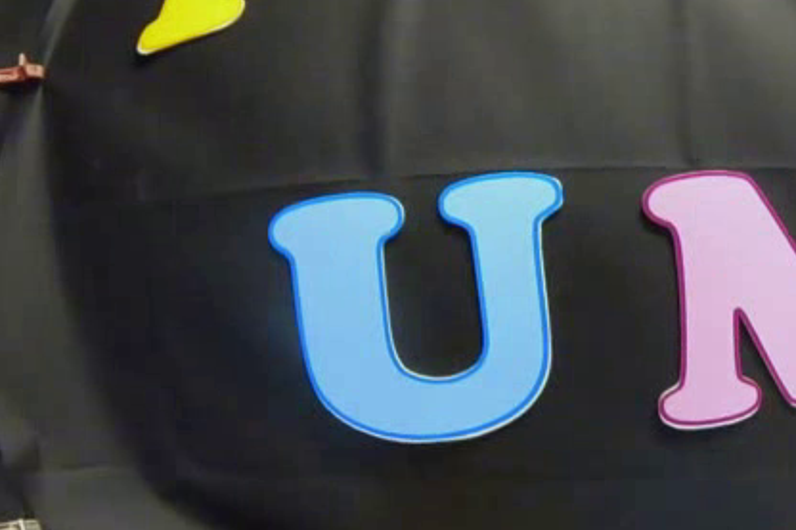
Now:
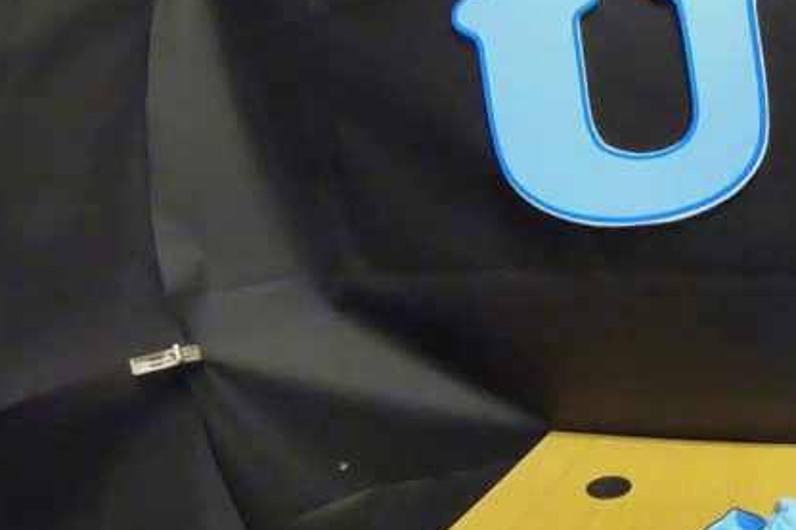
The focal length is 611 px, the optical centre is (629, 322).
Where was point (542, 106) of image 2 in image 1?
[349, 330]
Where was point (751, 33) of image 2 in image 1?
[535, 264]
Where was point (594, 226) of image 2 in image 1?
[398, 442]
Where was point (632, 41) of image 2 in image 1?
[431, 266]
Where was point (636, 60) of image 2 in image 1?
[434, 285]
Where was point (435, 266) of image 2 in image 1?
[252, 466]
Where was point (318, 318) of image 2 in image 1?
[147, 507]
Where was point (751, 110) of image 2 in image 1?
[535, 338]
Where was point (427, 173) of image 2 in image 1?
[243, 379]
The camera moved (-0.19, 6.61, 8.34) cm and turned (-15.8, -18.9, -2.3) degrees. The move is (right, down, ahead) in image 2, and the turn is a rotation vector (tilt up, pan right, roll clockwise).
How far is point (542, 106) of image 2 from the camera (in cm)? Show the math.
Match in image 1: (349, 330)
Lens distortion: too large to triangulate
Depth by eye ≈ 59.8 cm
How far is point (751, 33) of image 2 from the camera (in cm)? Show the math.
Match in image 1: (535, 264)
Lens distortion: too large to triangulate
Depth by eye ≈ 52.3 cm
